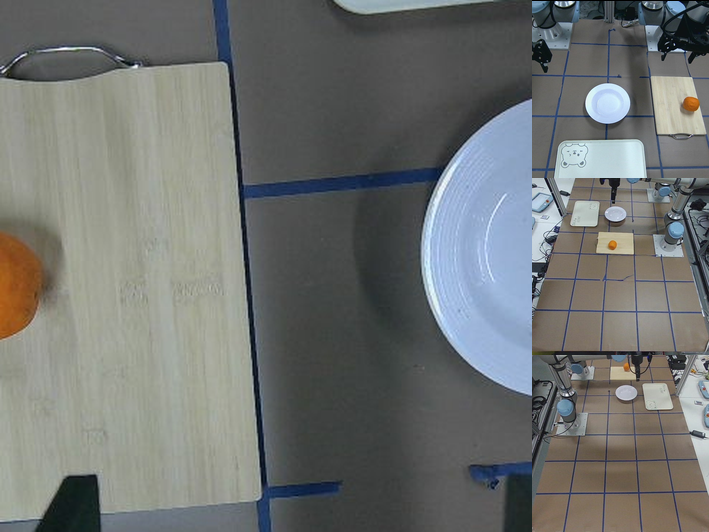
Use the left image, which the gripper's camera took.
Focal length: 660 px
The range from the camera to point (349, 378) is 0.520 metres.
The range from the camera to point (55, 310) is 0.489 metres.
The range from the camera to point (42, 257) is 0.484 metres.
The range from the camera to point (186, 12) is 0.474 metres.
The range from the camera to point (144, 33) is 0.475 metres.
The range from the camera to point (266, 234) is 0.501 metres.
